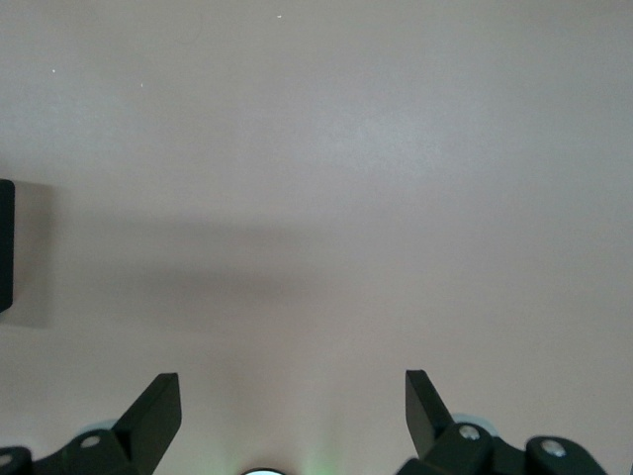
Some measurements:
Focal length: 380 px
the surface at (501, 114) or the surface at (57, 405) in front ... The surface at (501, 114).
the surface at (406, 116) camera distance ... 60.0 cm.
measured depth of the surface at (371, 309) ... 65.5 cm.
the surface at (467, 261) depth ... 63.8 cm.
